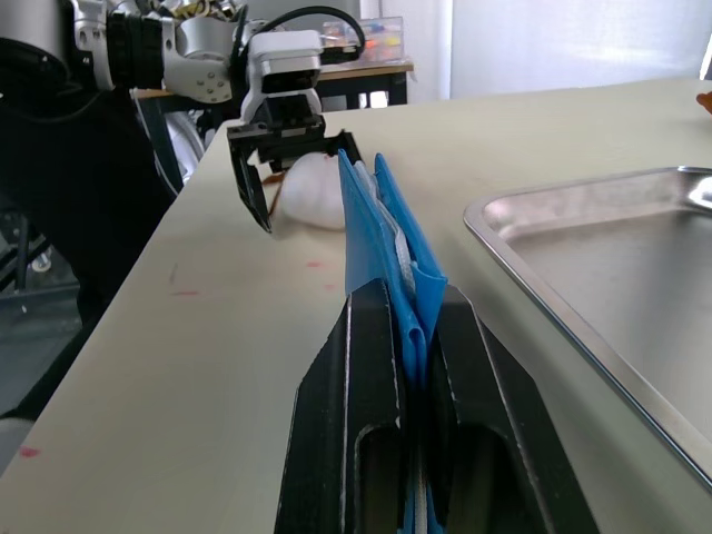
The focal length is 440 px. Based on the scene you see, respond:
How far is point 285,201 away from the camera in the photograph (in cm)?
30.8

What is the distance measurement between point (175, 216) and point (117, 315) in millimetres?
145

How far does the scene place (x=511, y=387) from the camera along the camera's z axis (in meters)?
0.062

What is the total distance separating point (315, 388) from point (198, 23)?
364 millimetres

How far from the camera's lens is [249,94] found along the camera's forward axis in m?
0.327

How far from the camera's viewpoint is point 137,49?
335mm

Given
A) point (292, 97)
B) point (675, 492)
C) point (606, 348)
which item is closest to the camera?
point (675, 492)

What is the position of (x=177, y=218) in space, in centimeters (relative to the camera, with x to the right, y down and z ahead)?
(-15.5, -3.9, 37.5)

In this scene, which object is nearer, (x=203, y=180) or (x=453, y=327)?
(x=453, y=327)

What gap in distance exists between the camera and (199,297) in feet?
0.866

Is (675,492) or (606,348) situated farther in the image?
(606,348)

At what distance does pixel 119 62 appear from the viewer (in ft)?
1.103

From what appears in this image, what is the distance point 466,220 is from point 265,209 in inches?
5.49

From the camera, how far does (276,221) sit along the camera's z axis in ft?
1.147

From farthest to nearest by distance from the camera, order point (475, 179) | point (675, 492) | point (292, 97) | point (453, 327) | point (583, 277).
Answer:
point (475, 179) → point (292, 97) → point (583, 277) → point (675, 492) → point (453, 327)

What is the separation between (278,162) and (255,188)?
45 millimetres

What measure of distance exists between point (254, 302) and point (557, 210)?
213 mm

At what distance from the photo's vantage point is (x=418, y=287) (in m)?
0.074

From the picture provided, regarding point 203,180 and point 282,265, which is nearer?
point 282,265

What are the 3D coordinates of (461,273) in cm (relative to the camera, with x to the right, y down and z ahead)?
(6.2, 0.6, 26.2)

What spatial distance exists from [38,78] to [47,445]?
28.3cm

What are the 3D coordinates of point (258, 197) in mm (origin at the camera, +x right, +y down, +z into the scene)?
(-70, -47, 310)

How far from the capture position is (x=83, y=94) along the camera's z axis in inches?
14.51
